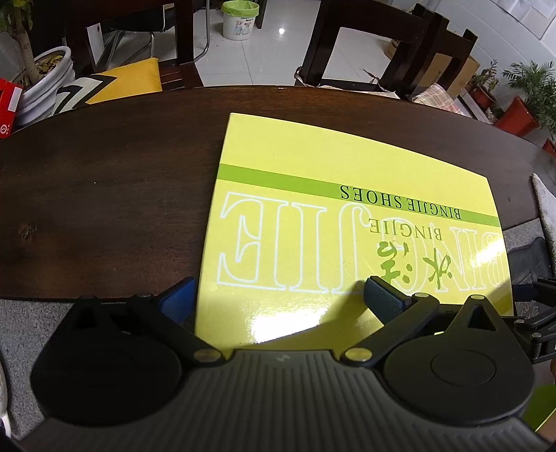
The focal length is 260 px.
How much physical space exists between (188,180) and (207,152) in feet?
0.104

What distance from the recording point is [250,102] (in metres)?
0.246

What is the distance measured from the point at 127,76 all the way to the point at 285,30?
204.6 centimetres

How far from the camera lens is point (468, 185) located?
8.45 inches

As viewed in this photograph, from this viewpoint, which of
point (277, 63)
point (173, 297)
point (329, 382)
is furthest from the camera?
point (277, 63)

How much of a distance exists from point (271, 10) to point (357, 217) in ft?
9.658

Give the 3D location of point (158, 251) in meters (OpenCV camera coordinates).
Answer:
(-0.086, 0.023, 0.165)

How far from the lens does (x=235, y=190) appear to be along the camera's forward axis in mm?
165

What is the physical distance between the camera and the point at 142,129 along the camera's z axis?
20.7 cm

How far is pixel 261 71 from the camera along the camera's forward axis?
1.591 metres

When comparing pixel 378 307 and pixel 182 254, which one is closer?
pixel 378 307

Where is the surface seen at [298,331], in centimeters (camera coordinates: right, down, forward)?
(0.9, 6.2, 13.3)

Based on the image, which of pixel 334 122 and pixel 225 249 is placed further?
pixel 334 122

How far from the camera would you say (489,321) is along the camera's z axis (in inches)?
2.62

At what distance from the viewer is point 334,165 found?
0.189 m

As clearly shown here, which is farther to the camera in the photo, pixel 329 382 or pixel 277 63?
pixel 277 63

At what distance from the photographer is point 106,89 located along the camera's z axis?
0.511 metres

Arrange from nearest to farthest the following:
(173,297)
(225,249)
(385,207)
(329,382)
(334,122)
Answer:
(329,382) → (173,297) → (225,249) → (385,207) → (334,122)

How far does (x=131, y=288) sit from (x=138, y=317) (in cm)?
9.0

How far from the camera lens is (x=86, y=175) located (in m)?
0.175

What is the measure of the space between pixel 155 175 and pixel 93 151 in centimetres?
7.8

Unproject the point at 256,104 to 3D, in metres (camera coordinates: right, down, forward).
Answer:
(-0.026, -0.117, 0.247)

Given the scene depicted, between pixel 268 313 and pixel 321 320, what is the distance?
31 mm
